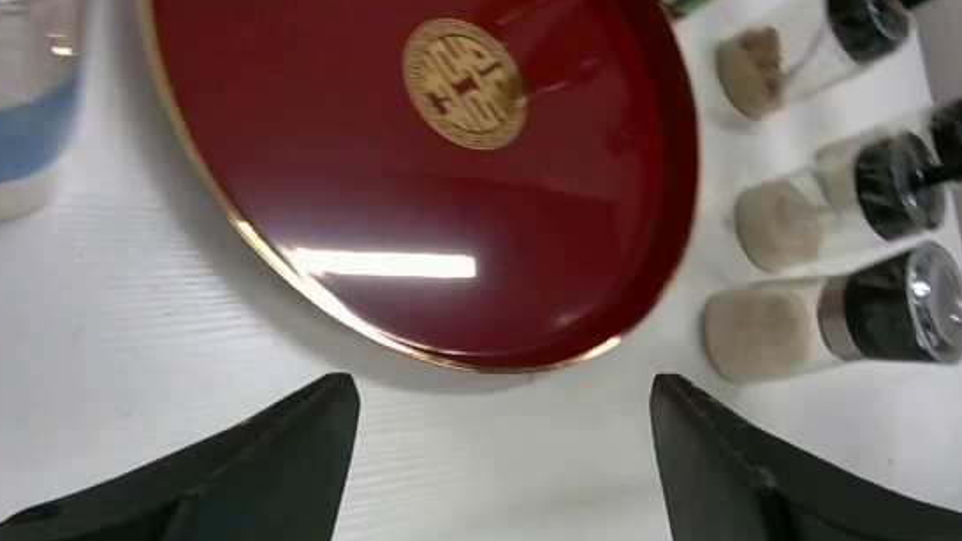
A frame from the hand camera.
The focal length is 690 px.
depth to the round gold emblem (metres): 0.349
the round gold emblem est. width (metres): 0.072
